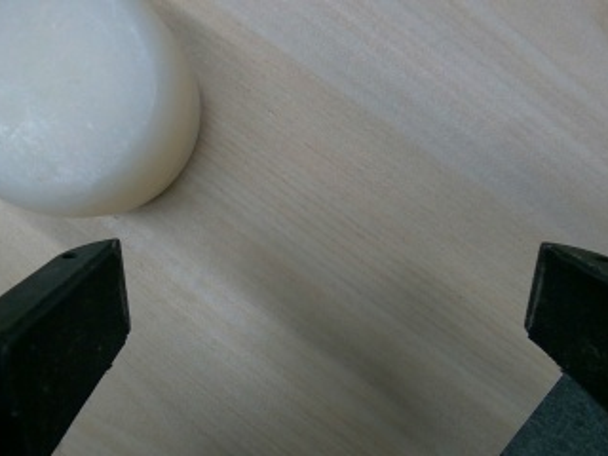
<question>how about the spot at pixel (270, 82), is it farther than 70 millimeters from the camera
1: Yes 2: No</question>
<answer>1</answer>
<question>Tell me the distance between the spot at pixel (227, 367) and the spot at pixel (466, 37).
1: 132 millimeters 2: 84 millimeters 3: 210 millimeters</question>
<answer>1</answer>
<question>What is the distance between the camera and the spot at pixel (225, 375)?
1: 58 millimeters 2: 141 millimeters 3: 90 millimeters 4: 220 millimeters</question>
<answer>2</answer>
